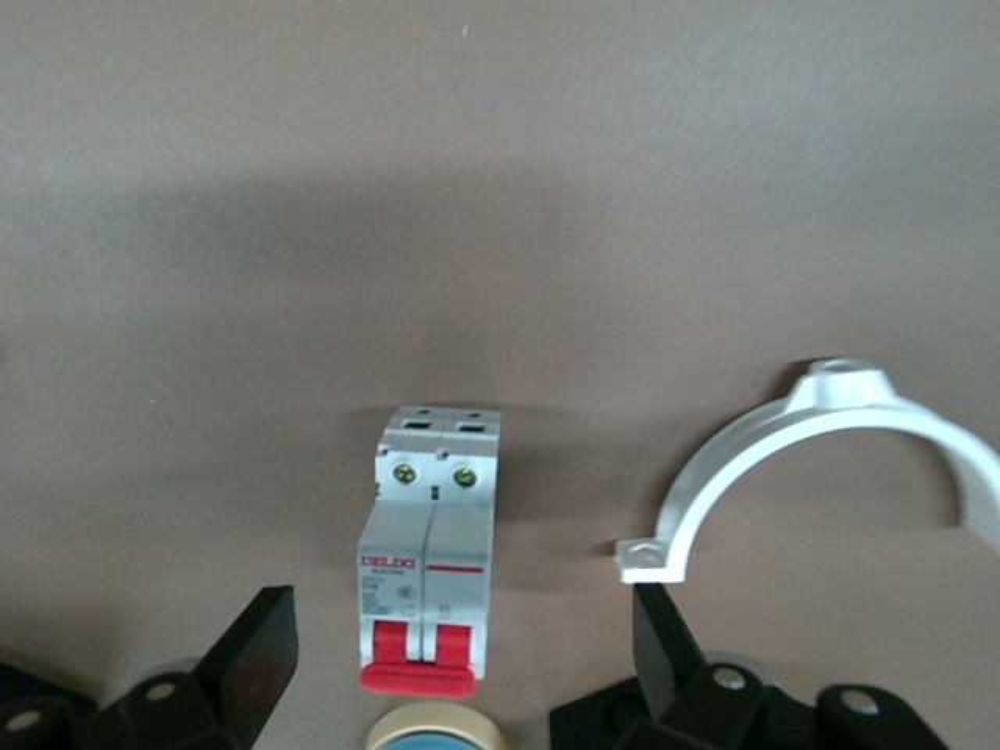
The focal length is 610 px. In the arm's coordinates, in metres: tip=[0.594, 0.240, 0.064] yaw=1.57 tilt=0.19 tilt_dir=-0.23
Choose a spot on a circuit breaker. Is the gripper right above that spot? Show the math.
Circuit breaker: pixel (430, 549)
Where the gripper would land: (464, 594)
Error right in the image ≈ -0.009 m
Error up in the image ≈ 0.012 m
Image right, in the arm's axes = (cos(yaw), sin(yaw)) = (cos(1.57), sin(1.57)) = (0.001, 1.000)
Image up, in the arm's axes = (-sin(yaw), cos(yaw)) = (-1.000, 0.001)
Move = error right × image right + error up × image up = -0.009 × (0.001, 1.000) + 0.012 × (-1.000, 0.001) = (-0.012, -0.009) m
Goal = tip + move = (0.594, 0.240) + (-0.012, -0.009) = (0.582, 0.231) m
Distance to move = √((-0.012)² + (-0.009)²) = 0.015 m
Lined up (within 0.02 m)? 0.015 < 0.02, so yes
